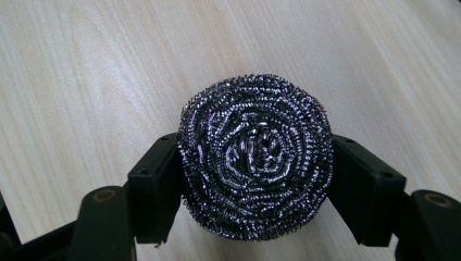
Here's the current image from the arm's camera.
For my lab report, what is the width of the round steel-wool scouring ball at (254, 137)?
5.1 cm.
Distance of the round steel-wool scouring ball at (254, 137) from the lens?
7.7 cm.
